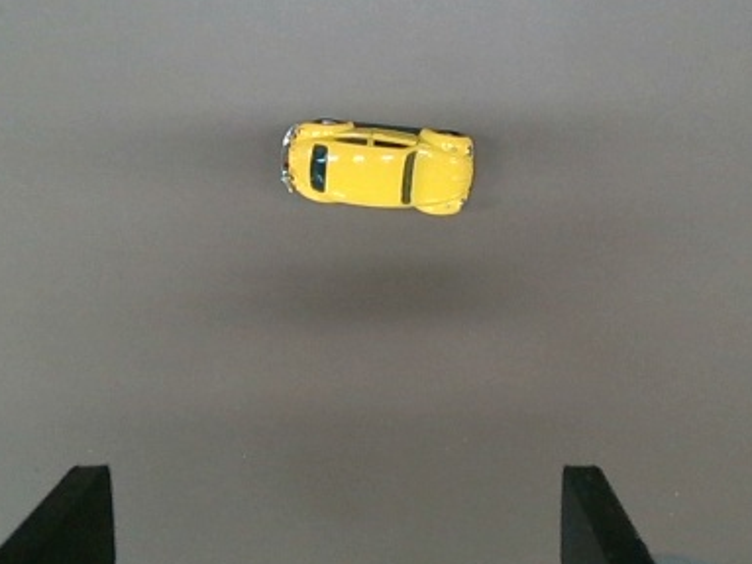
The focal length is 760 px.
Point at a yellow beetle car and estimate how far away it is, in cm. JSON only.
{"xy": [336, 162], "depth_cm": 41.6}
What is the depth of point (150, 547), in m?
0.518
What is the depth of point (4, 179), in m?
0.456
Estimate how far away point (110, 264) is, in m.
0.468
